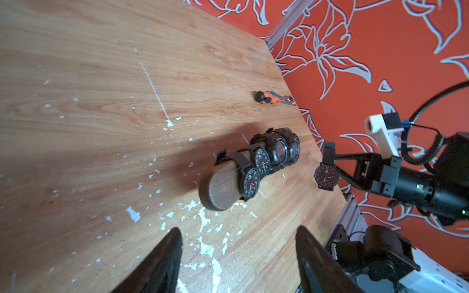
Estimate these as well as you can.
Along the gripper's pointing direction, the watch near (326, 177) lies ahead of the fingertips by 7.7 in.
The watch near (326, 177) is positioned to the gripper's right.
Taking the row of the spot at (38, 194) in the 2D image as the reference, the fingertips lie below it.
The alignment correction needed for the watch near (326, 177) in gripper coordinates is 6.9 in right and 4.5 in down.
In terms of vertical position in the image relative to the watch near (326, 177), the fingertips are further down.
